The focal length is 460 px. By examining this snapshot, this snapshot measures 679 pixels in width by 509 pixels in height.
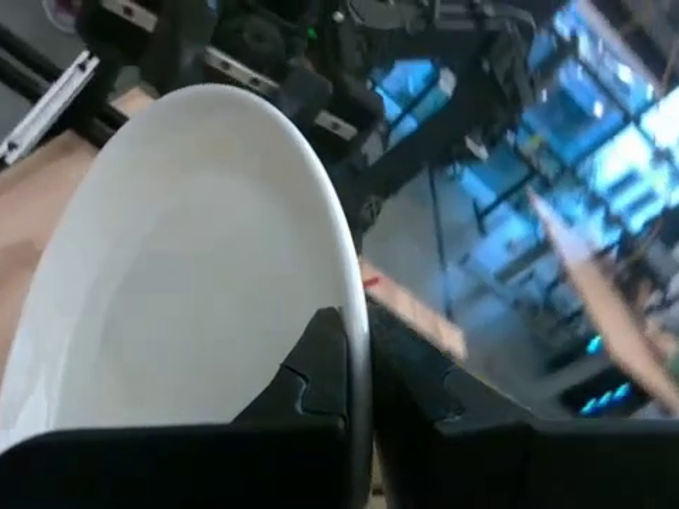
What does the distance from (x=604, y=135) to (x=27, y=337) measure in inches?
187.55

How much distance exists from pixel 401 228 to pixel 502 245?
135.7cm

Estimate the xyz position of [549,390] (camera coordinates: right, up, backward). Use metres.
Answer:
(1.327, -0.863, -2.949)

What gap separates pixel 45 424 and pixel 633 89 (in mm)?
4860

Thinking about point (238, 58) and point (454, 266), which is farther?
point (454, 266)

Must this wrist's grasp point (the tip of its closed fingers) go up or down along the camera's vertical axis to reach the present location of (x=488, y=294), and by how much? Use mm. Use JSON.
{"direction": "down", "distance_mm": 303}

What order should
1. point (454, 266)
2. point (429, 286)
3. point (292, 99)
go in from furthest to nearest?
point (454, 266), point (429, 286), point (292, 99)

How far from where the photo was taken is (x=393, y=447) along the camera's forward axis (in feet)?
0.245

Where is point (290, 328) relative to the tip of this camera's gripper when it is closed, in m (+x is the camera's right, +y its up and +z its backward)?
(-0.022, -0.004, -0.025)

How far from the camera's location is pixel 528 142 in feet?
13.992

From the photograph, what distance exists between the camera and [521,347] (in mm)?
3450

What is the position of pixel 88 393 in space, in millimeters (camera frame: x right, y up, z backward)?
(-97, -54, -175)

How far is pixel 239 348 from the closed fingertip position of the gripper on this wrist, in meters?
0.056

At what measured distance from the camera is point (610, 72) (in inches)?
155.80

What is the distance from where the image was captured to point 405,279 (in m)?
2.912

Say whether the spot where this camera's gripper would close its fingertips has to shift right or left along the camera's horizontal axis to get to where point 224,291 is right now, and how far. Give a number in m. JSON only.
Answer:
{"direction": "left", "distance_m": 0.047}

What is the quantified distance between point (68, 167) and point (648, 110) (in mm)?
4737

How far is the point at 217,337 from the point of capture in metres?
0.155

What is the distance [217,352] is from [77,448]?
0.402ft

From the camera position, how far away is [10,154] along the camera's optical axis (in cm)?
48.1

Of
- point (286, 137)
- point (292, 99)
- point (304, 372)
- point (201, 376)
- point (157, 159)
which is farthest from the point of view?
point (292, 99)

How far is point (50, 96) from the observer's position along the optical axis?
0.497 metres

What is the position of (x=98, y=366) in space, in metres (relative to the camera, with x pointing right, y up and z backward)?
(-0.095, -0.044, -0.178)

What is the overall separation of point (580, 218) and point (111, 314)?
4.688 meters

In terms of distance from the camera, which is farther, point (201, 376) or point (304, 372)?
point (201, 376)

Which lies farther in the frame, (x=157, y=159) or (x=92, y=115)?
(x=92, y=115)

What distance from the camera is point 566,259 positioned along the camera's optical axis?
3023 mm
